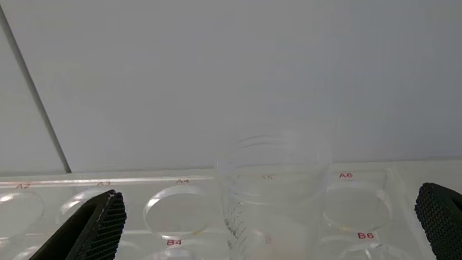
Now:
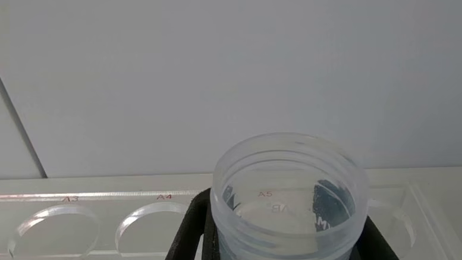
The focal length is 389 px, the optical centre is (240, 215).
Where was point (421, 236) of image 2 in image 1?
[400, 212]
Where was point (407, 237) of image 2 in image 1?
[387, 213]
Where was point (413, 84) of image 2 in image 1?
[392, 83]
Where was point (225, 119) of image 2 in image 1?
[232, 115]
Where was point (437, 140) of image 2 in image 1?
[417, 131]
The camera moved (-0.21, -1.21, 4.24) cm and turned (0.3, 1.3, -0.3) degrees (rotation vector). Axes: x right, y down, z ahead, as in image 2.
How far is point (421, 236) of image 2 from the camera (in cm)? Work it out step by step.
Match in image 1: (400, 212)
Lens distortion: small
With the camera's turn undone = (400, 212) rotated by (-0.3, -1.3, 0.3) degrees = (390, 215)
Parallax in x = 390 - 421 = -31 px
Pixels from centre = 390 - 240 = 150 px
Depth = (focal length * move right - pixels from centre * move ahead) / parallax = (389 * (-0.21) - 150 * 4.24) / (-31) = (-81.69 - 636) / (-31) = -717.69 / (-31) = 23.2 cm
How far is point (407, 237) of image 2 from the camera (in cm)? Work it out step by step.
Match in image 1: (387, 213)
Lens distortion: small
With the camera's turn undone = (387, 213) rotated by (-0.3, -1.3, 0.3) degrees = (377, 216)
Parallax in x = 377 - 407 = -30 px
Pixels from centre = 377 - 240 = 137 px
Depth = (focal length * move right - pixels from centre * move ahead) / parallax = (389 * (-0.21) - 137 * 4.24) / (-30) = (-81.69 - 580.88) / (-30) = -662.57 / (-30) = 22.1 cm
